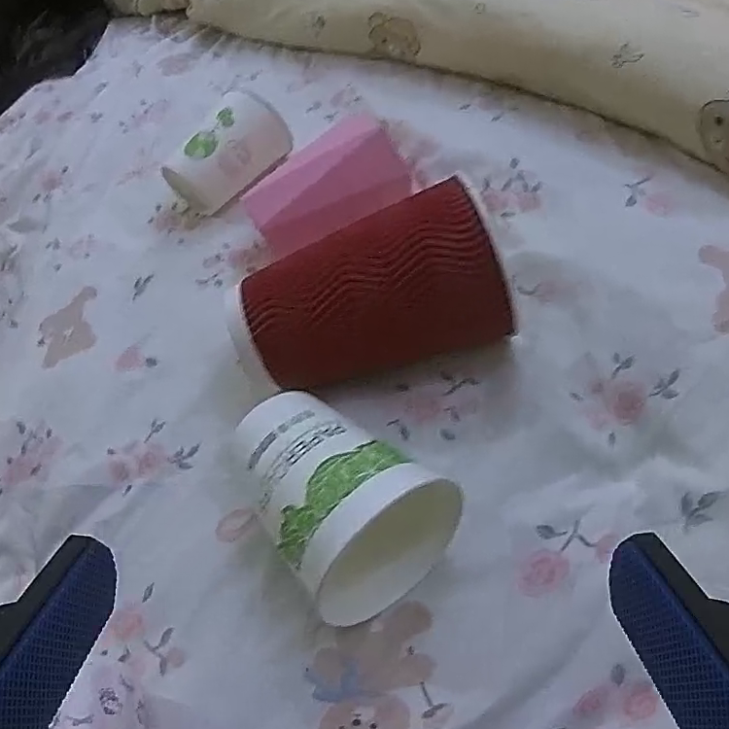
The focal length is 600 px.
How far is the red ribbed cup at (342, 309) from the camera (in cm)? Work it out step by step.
True size ~ 12.4 cm
Edge pixels: (239, 350), (495, 251)
Apparent size = sqrt((495 - 239)**2 + (350 - 251)**2) = 274 px
Distance from the camera = focal length * true size / apparent size = 600 * 12.4 / 274 = 27.2 cm
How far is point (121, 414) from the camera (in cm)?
32.6
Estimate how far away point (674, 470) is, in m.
0.235
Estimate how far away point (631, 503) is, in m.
0.234
